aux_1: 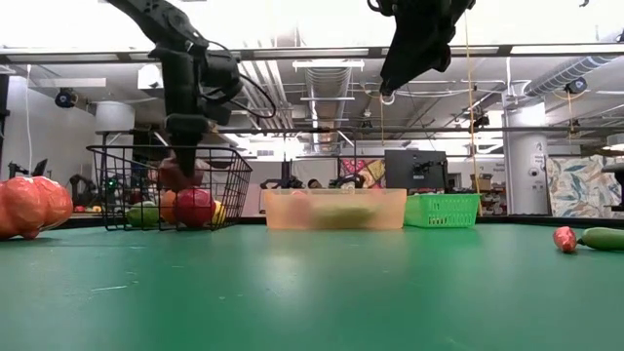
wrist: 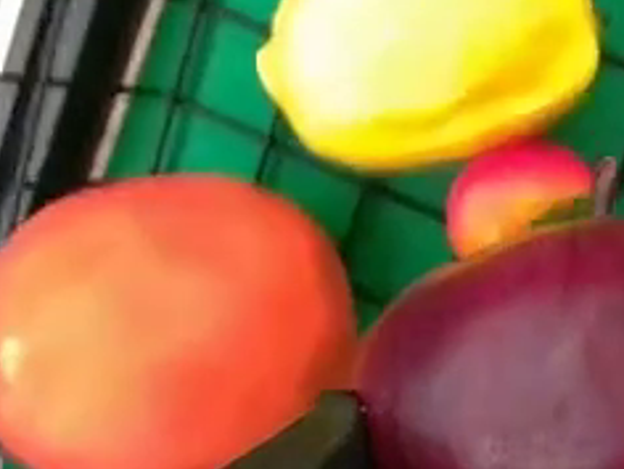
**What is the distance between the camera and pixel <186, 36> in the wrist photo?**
Maybe 23.4 cm.

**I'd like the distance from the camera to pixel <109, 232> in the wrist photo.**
Looks like 17.6 cm.

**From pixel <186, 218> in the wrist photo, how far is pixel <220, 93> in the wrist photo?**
roughly 6.4 cm

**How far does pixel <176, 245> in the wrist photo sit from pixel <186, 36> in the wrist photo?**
Roughly 8.0 cm in a straight line.

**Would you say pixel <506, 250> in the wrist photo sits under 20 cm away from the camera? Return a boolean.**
true

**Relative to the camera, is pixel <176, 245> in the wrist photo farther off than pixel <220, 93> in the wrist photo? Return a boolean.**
false

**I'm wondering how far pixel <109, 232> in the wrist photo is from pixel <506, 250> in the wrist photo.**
Roughly 9.6 cm.

